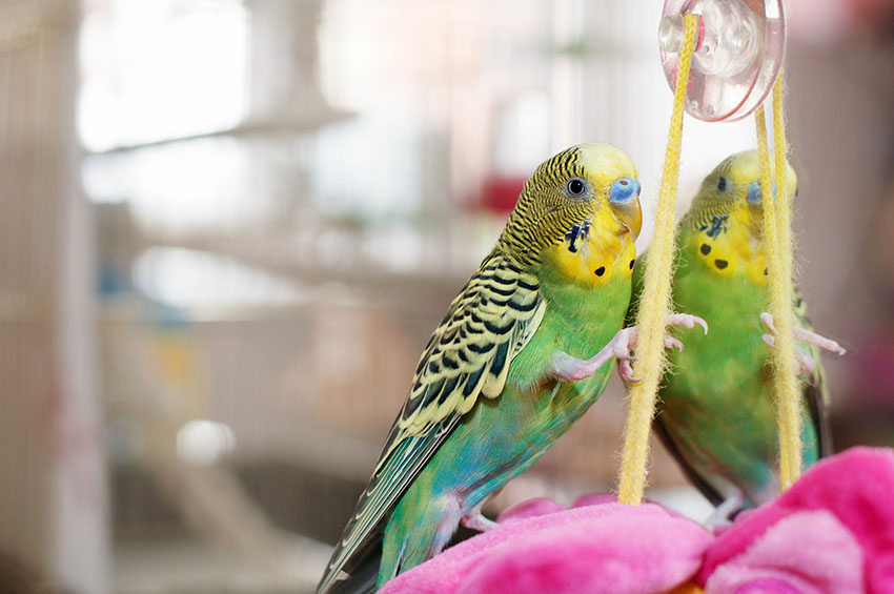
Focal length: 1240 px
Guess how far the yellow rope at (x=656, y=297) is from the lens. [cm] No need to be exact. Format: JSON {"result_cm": 30}
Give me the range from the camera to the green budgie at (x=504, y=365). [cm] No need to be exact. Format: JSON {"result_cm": 31}
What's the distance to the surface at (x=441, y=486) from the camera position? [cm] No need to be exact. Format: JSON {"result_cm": 32}
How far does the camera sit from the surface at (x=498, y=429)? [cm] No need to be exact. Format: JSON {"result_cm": 32}
